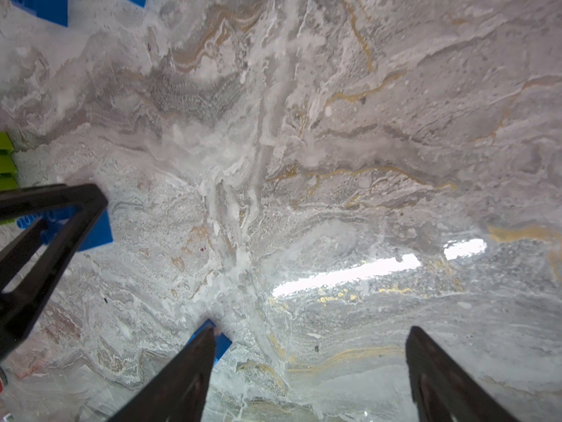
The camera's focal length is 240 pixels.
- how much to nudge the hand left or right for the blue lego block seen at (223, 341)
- 80 mm to the left to line up with the blue lego block seen at (223, 341).
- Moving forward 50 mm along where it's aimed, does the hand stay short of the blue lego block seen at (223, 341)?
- yep
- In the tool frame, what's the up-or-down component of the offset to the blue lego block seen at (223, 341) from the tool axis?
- That's 118 mm down, gripper frame.
